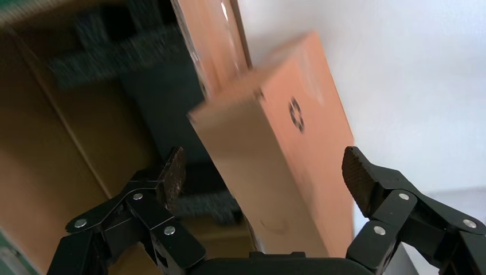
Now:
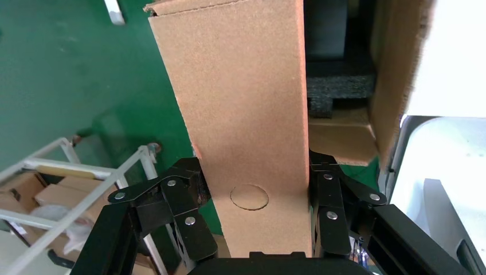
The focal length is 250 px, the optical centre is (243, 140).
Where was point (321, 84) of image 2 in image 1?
[212, 198]
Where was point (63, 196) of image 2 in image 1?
out of view
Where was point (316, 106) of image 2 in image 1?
[219, 217]
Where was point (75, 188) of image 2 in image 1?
out of view
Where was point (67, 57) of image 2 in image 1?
out of view
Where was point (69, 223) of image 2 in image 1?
out of view
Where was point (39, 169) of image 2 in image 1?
out of view
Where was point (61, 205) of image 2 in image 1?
out of view
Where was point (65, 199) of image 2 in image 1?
out of view
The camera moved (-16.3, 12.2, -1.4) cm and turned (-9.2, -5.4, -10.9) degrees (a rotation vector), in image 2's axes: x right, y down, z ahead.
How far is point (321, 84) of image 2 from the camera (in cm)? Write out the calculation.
In image 1: (212, 198)
Lens distortion: small
Corrected for the turn = (212, 198) rotated by (9.2, 5.4, 10.9) degrees = (230, 152)
Shift in x = 230 − 321 = -91 px
Pixels from centre = 230 − 243 = -13 px
Depth = (focal length × move right − pixels from centre × move ahead) / shift = (250 × (-16.3) − (-13) × (-1.4)) / (-91) = (-4075 − 18.2) / (-91) = -4093.2 / (-91) = 45.0 cm
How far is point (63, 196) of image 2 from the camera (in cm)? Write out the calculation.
In image 1: out of view, so can't triangulate
Depth by eye ≈ 115.2 cm
